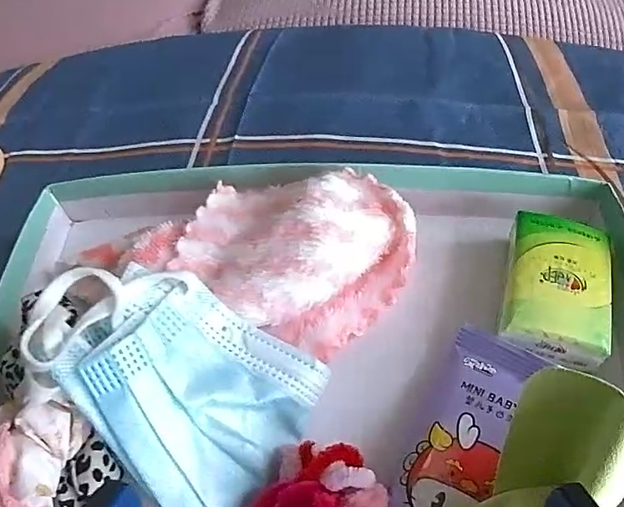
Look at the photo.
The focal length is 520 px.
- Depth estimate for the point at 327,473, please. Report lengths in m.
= 0.154
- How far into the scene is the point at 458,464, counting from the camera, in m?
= 0.159
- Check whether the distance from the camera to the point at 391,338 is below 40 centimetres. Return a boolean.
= true
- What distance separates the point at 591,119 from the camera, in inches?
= 11.2
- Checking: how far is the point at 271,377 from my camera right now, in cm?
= 17.2
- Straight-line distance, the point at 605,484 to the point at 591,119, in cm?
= 24.8
